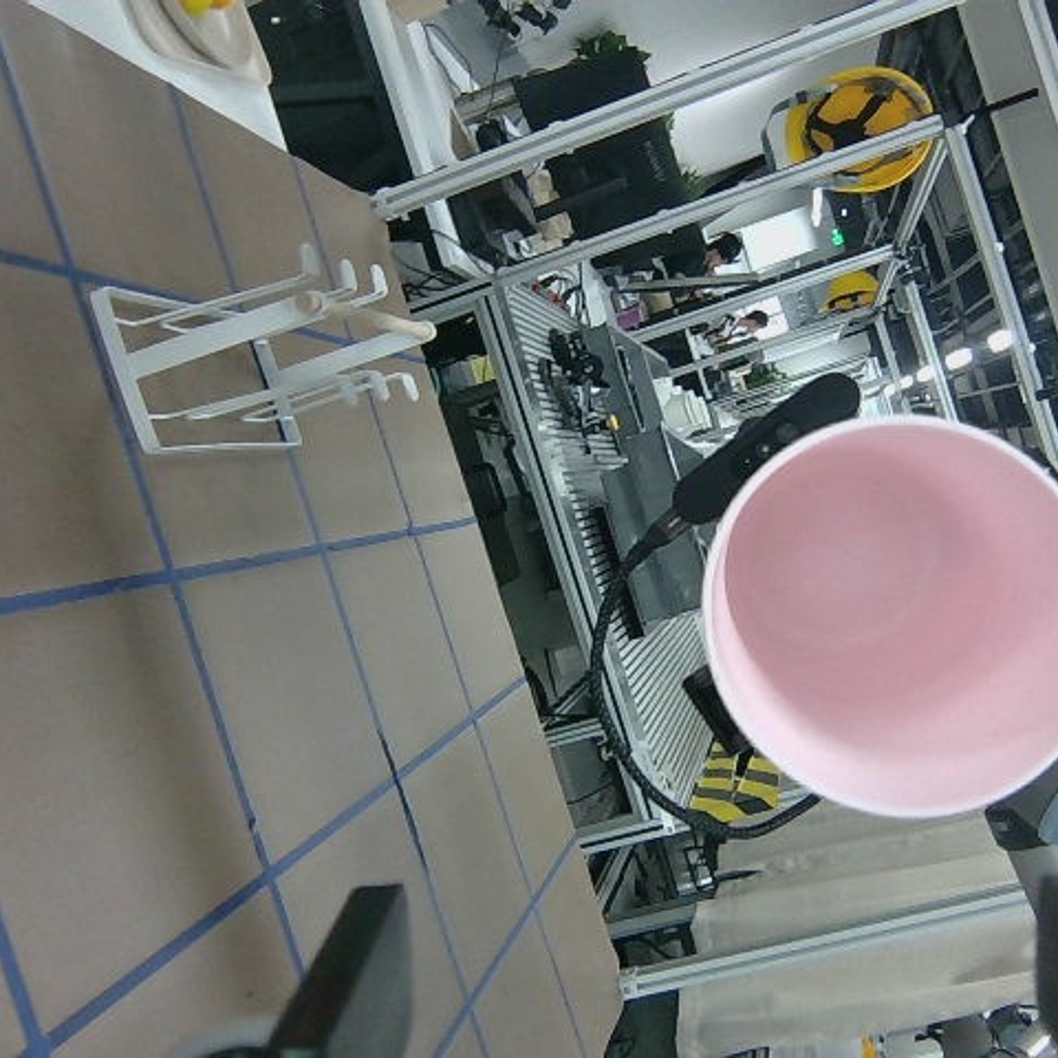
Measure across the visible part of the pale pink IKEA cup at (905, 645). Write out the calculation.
Physical size ≈ 10.5 cm
Endpoints: (905, 417), (905, 816)
Apparent size = 816 - 417 = 399 px
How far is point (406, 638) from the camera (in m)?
1.13
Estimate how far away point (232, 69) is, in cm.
115.4
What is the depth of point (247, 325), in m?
0.79
